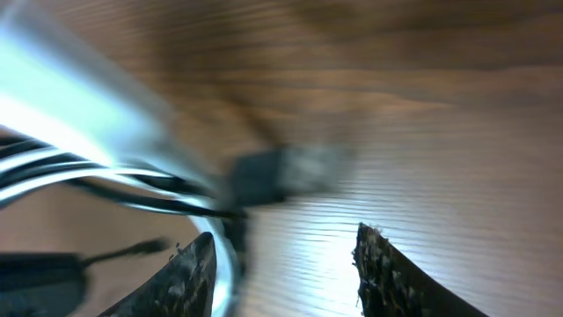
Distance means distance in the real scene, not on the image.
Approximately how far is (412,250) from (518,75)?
12.6cm

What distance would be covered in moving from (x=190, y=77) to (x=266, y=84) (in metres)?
0.08

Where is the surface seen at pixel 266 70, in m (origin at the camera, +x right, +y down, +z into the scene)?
(-0.010, -0.069, 0.228)

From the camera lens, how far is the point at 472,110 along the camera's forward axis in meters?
0.17

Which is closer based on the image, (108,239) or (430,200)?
(430,200)

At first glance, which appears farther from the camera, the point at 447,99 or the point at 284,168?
the point at 284,168

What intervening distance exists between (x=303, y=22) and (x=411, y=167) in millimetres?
130

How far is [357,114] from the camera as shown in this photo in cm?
20.2

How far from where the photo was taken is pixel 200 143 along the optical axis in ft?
0.87

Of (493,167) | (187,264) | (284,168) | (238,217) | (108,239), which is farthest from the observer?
(108,239)

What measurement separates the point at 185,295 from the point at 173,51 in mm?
244

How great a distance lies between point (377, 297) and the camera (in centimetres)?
8.3

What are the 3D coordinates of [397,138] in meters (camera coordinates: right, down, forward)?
(0.080, -0.013, 0.193)

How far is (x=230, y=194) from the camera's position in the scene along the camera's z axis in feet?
0.84

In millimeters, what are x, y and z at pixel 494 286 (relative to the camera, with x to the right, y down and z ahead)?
(137, 82, 179)

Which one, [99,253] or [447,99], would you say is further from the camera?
[99,253]

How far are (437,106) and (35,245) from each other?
54.0cm

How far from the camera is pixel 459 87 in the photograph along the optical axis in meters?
0.17

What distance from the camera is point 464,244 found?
184mm

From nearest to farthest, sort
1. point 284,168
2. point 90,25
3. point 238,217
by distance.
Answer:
point 284,168 → point 238,217 → point 90,25

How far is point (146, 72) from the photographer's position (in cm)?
28.2

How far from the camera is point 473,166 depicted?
177 millimetres
